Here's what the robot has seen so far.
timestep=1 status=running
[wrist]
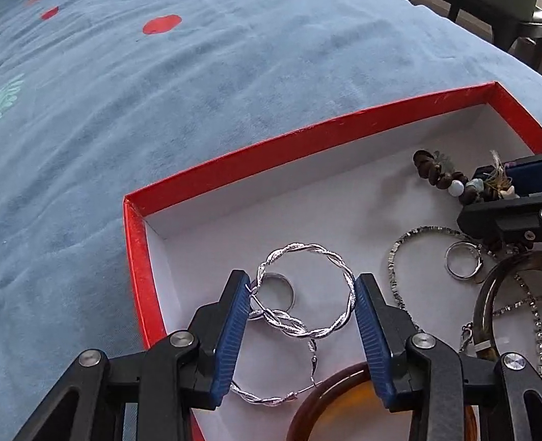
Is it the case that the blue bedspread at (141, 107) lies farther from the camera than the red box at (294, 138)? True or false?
True.
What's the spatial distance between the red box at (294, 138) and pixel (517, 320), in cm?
Approximately 13.5 centimeters.
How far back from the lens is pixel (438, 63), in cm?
The depth is 20.0 centimeters.
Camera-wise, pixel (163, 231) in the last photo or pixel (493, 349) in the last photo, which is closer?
That would be pixel (493, 349) in the last photo.
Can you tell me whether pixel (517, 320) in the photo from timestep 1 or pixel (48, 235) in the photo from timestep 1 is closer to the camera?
Pixel (517, 320) in the photo from timestep 1 sits closer.
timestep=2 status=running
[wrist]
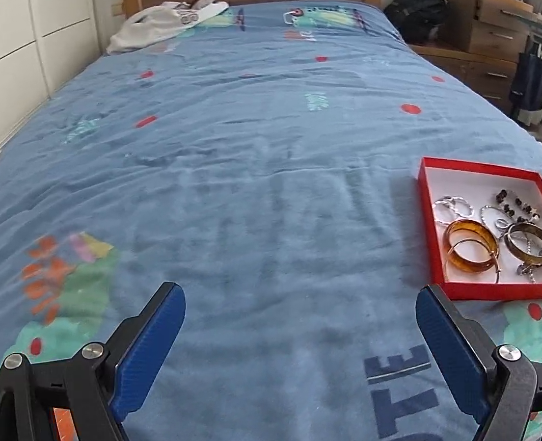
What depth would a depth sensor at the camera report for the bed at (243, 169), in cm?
Maybe 44.5 centimeters.
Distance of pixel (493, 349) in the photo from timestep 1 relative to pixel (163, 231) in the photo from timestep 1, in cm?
Around 15.1 centimeters.
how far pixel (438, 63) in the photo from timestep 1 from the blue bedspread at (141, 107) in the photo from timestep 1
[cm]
approx 22.6 centimeters
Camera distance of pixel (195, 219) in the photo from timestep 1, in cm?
It's 13.8 centimeters away.
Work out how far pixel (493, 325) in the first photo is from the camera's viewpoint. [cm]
About 11.0 centimeters from the camera.
